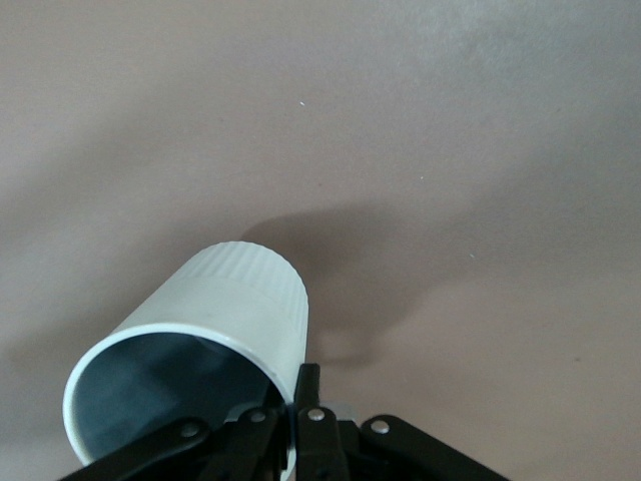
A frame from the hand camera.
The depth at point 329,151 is 22.8 centimetres.
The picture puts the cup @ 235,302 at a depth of 14.4 centimetres.
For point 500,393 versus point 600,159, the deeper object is point 500,393.
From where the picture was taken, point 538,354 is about 24.9 centimetres away.
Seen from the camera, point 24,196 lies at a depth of 24.8 centimetres.
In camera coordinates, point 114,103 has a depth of 23.0 centimetres.
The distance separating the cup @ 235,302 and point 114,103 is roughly 16.4 centimetres.
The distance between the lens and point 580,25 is 20.1 centimetres.
